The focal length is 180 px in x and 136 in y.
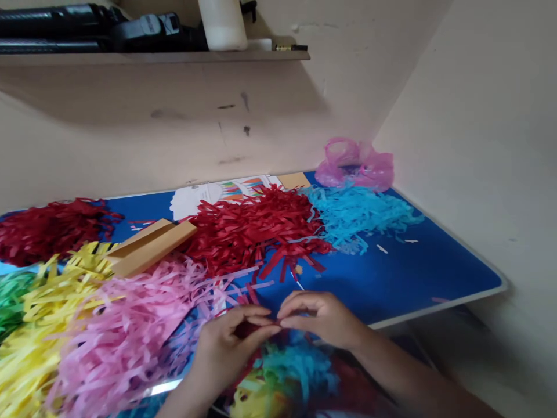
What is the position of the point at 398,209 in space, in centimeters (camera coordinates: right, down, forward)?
(30.1, 0.2, 46.6)

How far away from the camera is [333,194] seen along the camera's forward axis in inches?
22.73

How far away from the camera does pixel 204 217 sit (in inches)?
19.27

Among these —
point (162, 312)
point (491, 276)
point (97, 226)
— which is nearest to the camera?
point (162, 312)

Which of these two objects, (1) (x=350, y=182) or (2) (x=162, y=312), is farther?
(1) (x=350, y=182)

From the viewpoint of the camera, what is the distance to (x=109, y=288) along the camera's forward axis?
336 millimetres

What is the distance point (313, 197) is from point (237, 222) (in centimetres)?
23.5

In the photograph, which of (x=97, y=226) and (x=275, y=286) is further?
(x=97, y=226)

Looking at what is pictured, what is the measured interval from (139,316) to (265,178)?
0.56 m

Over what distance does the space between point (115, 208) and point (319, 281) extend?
2.090 feet

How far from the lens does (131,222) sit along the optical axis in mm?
509

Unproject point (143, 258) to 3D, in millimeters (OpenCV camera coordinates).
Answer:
(-262, 127, 349)

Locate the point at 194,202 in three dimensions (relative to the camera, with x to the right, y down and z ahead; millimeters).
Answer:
(-259, -26, 560)

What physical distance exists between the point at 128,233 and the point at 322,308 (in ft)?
1.72

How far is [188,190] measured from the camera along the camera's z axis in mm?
603

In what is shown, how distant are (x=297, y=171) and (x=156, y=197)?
491 mm

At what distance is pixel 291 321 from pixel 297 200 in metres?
0.38

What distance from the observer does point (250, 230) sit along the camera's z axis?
0.47m

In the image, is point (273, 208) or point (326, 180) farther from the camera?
point (326, 180)

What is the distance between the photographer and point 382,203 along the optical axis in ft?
1.58

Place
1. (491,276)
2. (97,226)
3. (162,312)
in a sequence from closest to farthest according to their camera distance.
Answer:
(162,312) → (491,276) → (97,226)

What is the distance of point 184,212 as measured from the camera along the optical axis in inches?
21.01

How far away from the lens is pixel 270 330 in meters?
0.24
